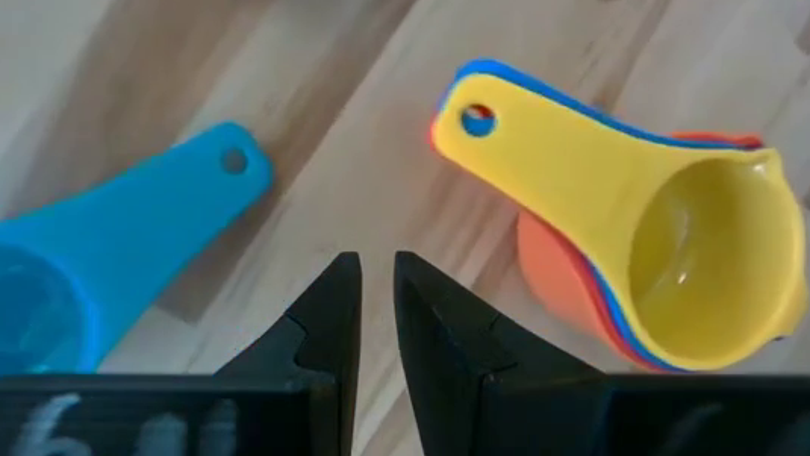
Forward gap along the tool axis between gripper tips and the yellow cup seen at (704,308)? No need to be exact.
about 6 centimeters

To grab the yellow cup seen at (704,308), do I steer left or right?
right

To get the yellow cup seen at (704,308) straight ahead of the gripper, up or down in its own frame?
down

